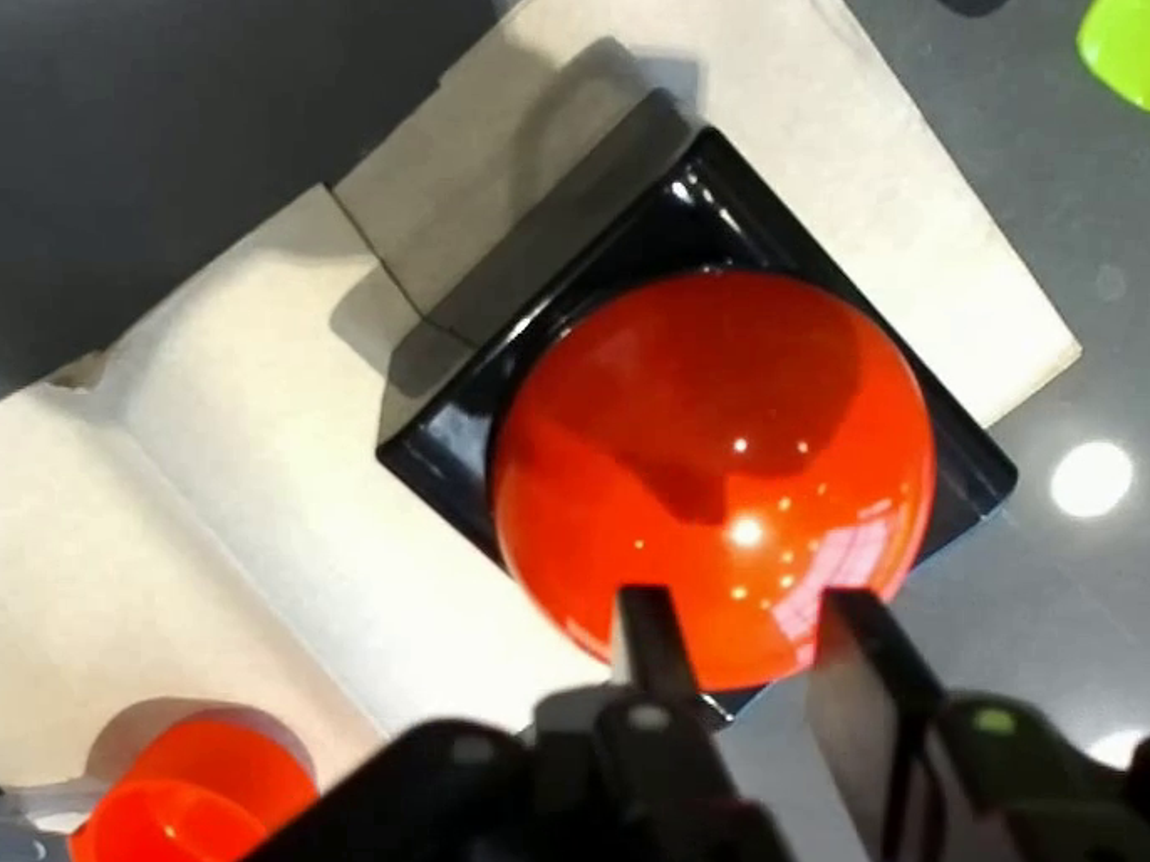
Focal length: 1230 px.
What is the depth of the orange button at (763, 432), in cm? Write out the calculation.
Real span ≈ 8.4 cm
Edge pixels: (546, 612), (884, 334)
Apparent span = √((884 - 546)² + (612 - 334)²) = 438 px
Depth = focal length × real span / apparent span = 1230 × 8.4 / 438 = 23.6 cm
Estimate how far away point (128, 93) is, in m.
0.29
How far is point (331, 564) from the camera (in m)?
0.34
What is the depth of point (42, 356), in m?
0.32
